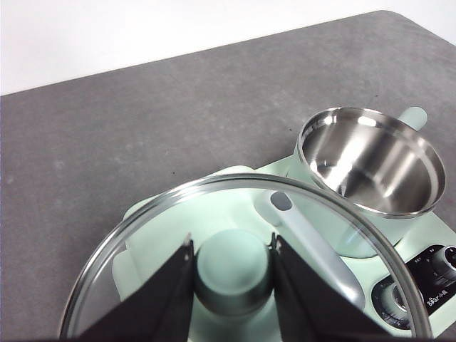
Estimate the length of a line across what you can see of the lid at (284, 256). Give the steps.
Real size ≈ 15.3 cm
Opposite edges: (90, 258), (398, 255)
Size in pixels = √((398 − 90)² + (258 − 255)²) = 308 px
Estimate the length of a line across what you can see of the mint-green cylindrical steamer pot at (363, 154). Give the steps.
Real size ≈ 15.4 cm
Opposite edges: (314, 116), (439, 197)
Size in pixels = √((439 − 314)² + (197 − 116)²) = 149 px
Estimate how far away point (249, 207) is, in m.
0.351
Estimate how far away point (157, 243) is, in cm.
32.5
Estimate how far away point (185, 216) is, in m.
0.344
